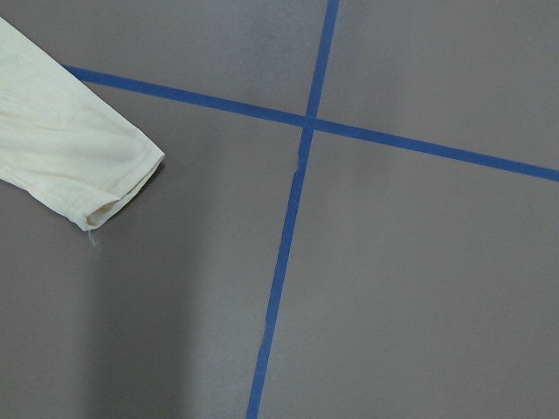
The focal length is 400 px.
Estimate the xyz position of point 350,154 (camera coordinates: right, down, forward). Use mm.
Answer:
(65, -50, 373)

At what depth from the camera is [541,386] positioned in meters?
0.388

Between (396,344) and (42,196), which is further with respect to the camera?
(396,344)

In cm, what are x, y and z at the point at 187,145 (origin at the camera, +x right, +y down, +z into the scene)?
(-8.3, -5.6, 36.1)

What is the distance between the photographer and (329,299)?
372mm

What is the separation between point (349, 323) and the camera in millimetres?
373

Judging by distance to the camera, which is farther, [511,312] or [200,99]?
[511,312]

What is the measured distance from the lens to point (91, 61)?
0.355 meters

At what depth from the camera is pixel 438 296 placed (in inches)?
14.96

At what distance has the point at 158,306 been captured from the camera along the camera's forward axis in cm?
35.9

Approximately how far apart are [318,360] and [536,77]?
34.0 centimetres

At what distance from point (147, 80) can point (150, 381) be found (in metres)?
0.268

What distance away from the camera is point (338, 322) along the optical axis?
0.372 meters

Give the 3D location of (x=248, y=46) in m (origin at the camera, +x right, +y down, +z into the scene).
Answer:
(-0.029, -0.146, 0.365)

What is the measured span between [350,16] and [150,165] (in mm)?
227

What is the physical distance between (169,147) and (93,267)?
0.125 meters

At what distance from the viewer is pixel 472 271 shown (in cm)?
38.2

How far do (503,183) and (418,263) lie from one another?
0.368ft

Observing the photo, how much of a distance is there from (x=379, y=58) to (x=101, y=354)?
0.366 m

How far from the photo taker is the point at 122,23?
35.6 centimetres

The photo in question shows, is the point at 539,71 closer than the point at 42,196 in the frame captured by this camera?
No
